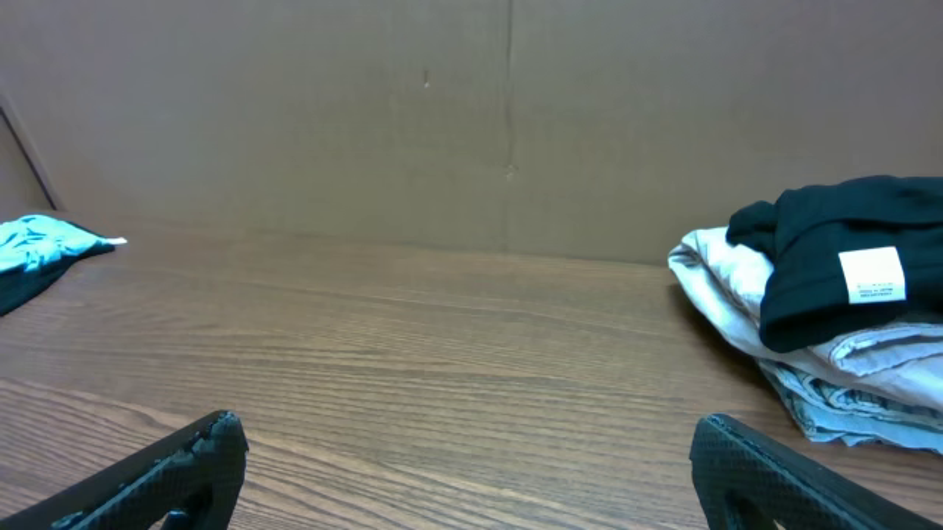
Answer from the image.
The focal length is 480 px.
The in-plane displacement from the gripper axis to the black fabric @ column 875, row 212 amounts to 287 mm right and 35 mm down.
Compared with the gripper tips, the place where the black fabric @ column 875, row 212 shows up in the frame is higher.
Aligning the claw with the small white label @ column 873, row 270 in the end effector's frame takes 235 mm right and 47 mm down.
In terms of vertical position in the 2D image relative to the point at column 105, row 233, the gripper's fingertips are further down.
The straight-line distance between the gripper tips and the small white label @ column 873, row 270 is 299 mm.
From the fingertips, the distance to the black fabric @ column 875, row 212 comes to 382 mm.
